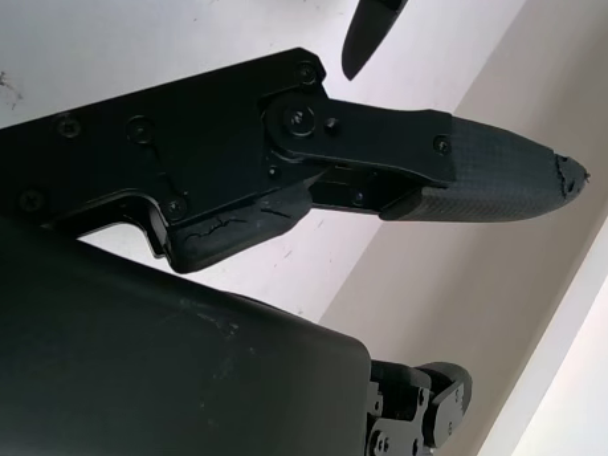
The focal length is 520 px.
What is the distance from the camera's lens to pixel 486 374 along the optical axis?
2.759ft

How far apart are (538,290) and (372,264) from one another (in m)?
0.318

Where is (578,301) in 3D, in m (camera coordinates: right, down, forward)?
(0.403, 0.108, 0.743)

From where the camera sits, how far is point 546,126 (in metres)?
1.009

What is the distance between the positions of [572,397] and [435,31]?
0.589 m

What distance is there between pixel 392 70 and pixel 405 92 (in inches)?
2.56

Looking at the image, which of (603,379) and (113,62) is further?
(603,379)

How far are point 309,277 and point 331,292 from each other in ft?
0.394

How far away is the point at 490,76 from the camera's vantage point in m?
0.813

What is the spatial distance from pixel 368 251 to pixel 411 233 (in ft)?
0.255

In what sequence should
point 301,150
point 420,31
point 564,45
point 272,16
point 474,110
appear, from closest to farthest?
point 301,150 < point 272,16 < point 420,31 < point 474,110 < point 564,45

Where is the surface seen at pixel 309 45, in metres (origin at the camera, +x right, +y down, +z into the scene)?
(0.004, -0.126, 0.355)

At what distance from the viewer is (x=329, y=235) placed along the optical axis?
619mm

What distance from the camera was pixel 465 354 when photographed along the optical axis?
83.7cm

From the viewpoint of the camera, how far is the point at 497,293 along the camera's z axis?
0.863 m

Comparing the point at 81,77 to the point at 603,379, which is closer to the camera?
the point at 81,77

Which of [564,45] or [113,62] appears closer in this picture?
[113,62]

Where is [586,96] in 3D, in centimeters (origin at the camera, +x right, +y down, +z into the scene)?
(56.1, -26.2, 98.9)

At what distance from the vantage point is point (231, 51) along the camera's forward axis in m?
0.294

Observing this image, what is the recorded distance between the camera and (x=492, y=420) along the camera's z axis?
801 millimetres

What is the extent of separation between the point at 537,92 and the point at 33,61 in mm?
1007

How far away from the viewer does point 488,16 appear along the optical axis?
65.0cm

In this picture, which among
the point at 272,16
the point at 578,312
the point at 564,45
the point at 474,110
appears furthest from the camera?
the point at 564,45
